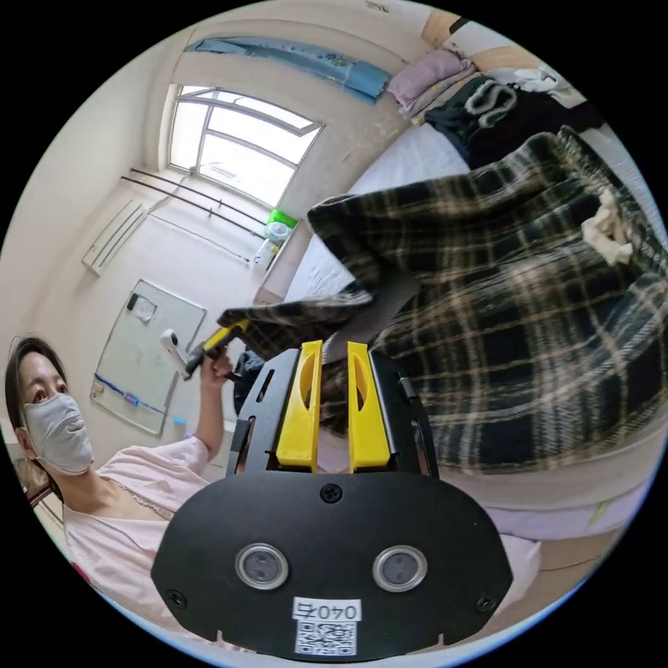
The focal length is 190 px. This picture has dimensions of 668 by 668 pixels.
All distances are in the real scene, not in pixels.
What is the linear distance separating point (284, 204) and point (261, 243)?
0.583 meters

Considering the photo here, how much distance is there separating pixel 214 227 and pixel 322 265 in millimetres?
1855

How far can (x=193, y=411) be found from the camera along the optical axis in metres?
1.450

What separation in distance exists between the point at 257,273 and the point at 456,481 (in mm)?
2370

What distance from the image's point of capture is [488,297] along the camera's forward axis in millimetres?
154

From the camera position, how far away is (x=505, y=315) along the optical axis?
0.137 metres

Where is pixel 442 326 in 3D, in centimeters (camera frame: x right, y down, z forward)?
(12.3, -1.8, 20.7)

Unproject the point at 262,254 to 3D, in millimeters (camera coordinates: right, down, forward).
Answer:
(-850, -1014, 2031)

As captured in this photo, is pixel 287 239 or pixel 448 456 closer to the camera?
pixel 448 456

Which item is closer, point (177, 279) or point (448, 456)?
point (448, 456)

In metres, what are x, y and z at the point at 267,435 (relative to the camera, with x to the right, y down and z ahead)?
(-0.025, 0.034, 0.064)

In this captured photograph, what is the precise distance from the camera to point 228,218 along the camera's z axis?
76.41 inches

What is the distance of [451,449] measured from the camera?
15.5 cm

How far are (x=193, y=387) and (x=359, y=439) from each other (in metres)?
1.987

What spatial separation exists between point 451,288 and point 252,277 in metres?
2.232

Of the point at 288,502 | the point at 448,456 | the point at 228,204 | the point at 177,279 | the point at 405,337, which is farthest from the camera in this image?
the point at 228,204

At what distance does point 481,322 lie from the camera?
16.2 cm

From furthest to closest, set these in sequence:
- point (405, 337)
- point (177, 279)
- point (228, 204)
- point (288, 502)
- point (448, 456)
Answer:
point (228, 204) → point (177, 279) → point (405, 337) → point (448, 456) → point (288, 502)

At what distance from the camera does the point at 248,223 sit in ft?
6.812

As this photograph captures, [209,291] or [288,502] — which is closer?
[288,502]

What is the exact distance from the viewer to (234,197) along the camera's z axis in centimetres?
202.2

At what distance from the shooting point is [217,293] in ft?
5.862

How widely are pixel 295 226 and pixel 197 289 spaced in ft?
4.422
